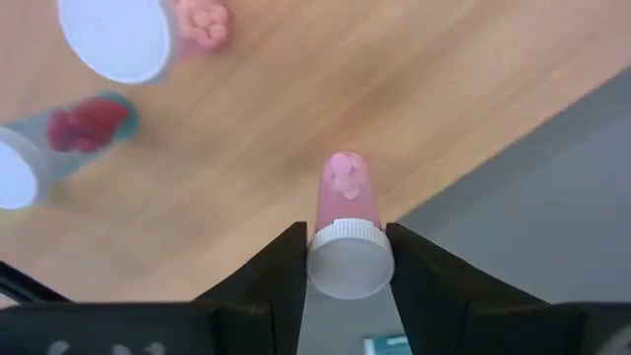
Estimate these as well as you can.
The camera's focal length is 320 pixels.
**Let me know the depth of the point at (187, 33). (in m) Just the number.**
0.135

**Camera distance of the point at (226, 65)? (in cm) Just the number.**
14.0

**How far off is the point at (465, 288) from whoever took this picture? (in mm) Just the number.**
63

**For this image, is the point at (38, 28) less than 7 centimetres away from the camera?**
no

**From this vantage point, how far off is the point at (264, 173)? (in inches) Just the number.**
6.5

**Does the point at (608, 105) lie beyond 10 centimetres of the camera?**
yes

